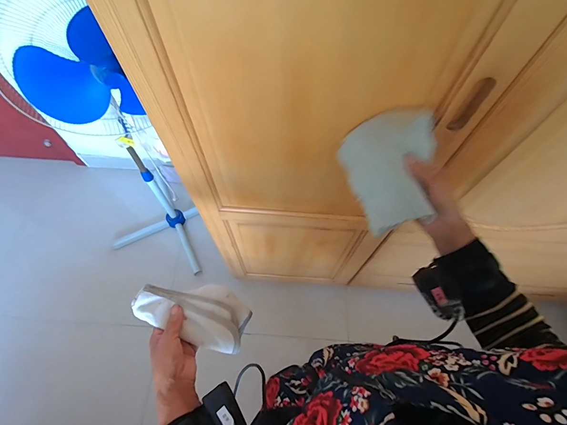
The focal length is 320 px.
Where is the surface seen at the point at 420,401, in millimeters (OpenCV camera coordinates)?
(96, 132, 220)

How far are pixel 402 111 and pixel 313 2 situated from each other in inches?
6.85

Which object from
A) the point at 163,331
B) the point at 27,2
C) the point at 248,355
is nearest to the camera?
the point at 163,331

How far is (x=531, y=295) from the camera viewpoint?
1.365 m

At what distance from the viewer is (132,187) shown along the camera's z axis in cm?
183.1

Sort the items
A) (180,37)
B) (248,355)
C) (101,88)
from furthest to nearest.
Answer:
(248,355)
(101,88)
(180,37)

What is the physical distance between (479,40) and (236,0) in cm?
27.4

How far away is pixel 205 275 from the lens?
1450 millimetres

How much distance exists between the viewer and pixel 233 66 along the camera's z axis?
15.92 inches

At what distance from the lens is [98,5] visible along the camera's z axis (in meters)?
0.334

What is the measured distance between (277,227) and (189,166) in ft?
1.088

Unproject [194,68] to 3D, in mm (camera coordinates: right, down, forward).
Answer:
(-114, -186, 407)

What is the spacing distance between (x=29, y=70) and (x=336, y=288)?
4.199 ft

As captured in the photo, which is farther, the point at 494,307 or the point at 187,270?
the point at 187,270

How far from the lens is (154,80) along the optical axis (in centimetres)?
42.0

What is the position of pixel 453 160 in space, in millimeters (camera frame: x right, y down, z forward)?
(283, -87, 527)

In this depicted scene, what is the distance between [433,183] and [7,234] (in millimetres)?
2346

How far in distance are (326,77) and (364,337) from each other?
4.271 feet

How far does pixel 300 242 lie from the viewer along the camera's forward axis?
95.6 centimetres

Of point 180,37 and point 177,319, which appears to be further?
point 177,319

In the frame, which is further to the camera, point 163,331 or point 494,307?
point 163,331

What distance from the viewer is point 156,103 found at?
0.457 metres

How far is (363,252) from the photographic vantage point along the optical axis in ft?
3.299
